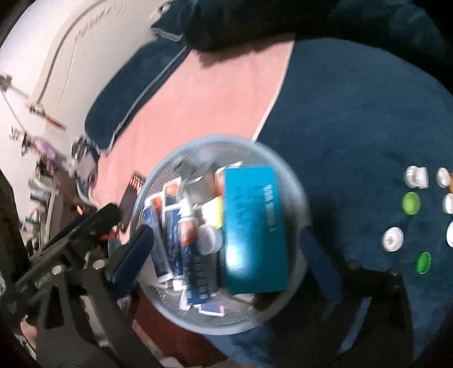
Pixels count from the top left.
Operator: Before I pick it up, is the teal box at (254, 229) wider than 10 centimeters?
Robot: No.
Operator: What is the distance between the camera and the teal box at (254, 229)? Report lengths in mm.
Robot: It's 156 millimeters away.
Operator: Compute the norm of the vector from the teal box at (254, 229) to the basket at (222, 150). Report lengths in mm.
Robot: ~123 millimeters
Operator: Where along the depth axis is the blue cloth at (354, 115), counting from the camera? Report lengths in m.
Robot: Approximately 0.216 meters.
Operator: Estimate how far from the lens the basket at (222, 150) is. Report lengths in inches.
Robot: That's 9.4 inches.
